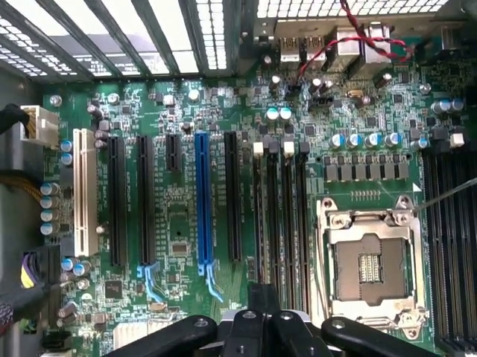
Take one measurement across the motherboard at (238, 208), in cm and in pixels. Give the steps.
Actual span ≈ 25.8 cm
Opposite edges: (47, 211), (413, 207)
Apparent span = √((413 - 47)² + (211 - 207)²) = 366 px
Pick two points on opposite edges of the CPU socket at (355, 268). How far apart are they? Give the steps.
Actual span ≈ 7.7 cm
Opposite edges: (316, 270), (423, 267)
Apparent span = √((423 - 316)² + (270 - 267)²) = 107 px
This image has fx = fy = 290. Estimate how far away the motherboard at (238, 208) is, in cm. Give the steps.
Depth = focal length · actual span / apparent span = 290 · 25.8 / 366 = 20.4 cm
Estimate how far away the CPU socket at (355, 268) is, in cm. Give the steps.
Depth = focal length · actual span / apparent span = 290 · 7.7 / 107 = 20.9 cm
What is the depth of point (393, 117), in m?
0.213
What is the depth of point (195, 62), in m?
0.191
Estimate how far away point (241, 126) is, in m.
0.212
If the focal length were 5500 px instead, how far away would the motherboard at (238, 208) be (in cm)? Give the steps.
Depth = focal length · actual span / apparent span = 5500 · 25.8 / 366 = 387.7 cm
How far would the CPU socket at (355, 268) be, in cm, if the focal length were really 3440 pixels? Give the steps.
Depth = focal length · actual span / apparent span = 3440 · 7.7 / 107 = 247.6 cm
